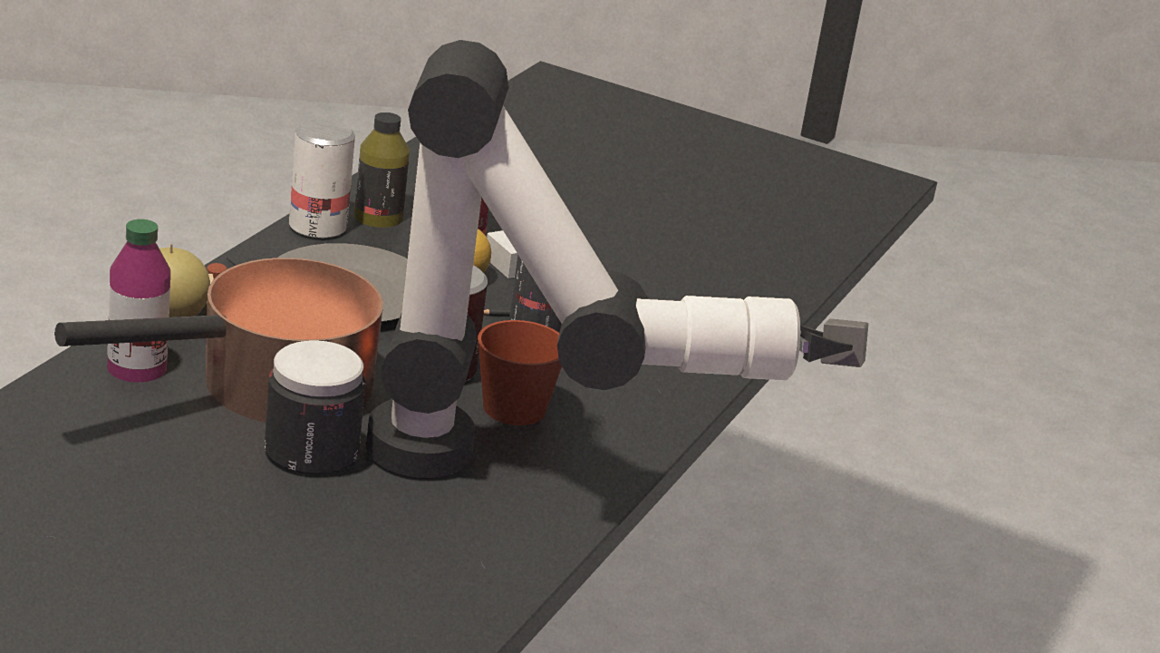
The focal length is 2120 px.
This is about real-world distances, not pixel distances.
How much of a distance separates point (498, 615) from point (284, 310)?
49.3 cm

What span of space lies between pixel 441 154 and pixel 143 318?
1.118 feet

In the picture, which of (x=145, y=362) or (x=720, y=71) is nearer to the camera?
(x=145, y=362)

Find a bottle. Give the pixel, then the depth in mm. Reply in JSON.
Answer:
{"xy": [139, 300], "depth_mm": 2028}

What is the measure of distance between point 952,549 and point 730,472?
1.342 feet

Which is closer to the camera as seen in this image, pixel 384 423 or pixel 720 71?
pixel 384 423

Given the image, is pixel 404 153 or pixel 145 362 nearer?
pixel 145 362

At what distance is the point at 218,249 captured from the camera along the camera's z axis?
4.255 metres

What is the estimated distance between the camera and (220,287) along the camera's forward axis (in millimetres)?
2090

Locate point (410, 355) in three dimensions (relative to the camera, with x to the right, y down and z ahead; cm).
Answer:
(-15.4, 2.7, 193.0)

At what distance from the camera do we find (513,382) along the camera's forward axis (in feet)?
6.758

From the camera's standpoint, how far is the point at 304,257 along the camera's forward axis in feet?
7.624

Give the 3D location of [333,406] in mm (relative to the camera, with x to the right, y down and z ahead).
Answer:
(-225, 73, 1931)

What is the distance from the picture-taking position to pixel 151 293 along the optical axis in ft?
6.658

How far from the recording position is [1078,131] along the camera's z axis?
17.256 ft

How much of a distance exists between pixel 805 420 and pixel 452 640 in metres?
2.249

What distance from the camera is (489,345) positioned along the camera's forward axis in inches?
83.08

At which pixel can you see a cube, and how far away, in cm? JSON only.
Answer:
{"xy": [846, 336], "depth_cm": 191.3}

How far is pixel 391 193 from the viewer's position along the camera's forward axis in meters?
2.422
